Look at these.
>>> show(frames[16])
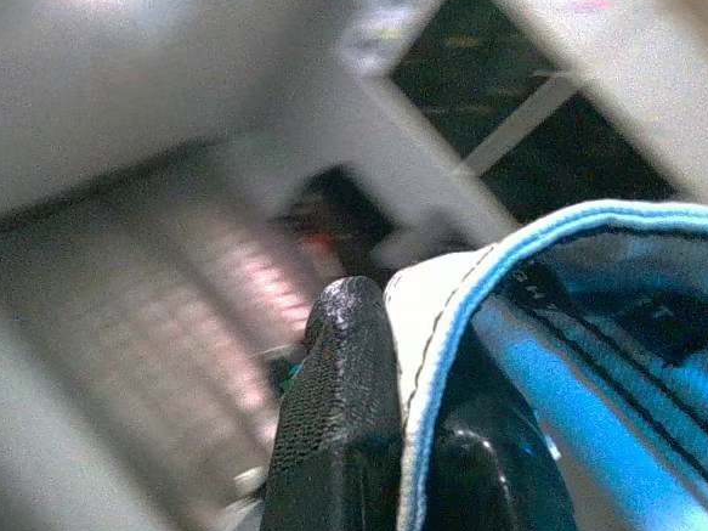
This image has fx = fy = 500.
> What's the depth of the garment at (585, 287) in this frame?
8.2 centimeters
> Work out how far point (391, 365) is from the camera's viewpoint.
6.7 centimeters
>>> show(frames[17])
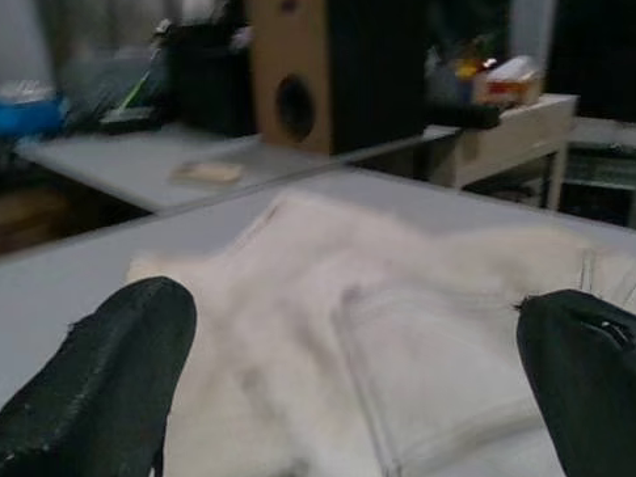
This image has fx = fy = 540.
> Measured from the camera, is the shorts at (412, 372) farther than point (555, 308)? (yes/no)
Yes
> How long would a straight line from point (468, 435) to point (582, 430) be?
22.7 centimeters
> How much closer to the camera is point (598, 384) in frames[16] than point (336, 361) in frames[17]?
26.7 centimeters
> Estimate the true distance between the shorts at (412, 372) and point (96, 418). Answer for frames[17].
28.8 centimeters
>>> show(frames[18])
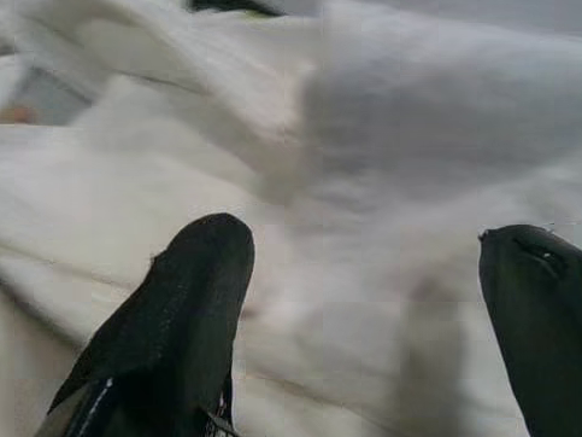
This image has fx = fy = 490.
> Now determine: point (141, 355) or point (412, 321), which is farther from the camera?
Point (412, 321)
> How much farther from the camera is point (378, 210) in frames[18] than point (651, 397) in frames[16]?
4.2 centimeters
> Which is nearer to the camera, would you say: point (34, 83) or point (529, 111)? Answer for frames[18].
Point (529, 111)
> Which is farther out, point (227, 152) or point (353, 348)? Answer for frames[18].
Point (227, 152)
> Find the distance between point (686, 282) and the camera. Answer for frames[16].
7.4 centimeters
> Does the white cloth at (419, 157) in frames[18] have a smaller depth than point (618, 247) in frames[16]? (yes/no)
No
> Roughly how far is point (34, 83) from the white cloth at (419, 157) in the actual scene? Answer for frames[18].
23.4 centimeters
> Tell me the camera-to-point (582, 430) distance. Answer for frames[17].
8.2 centimeters
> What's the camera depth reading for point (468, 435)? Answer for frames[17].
29.0 centimeters
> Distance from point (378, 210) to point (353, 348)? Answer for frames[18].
3.6 centimeters
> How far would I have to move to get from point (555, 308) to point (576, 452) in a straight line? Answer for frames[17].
2.3 centimeters
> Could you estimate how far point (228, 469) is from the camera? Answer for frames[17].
26.3 centimeters
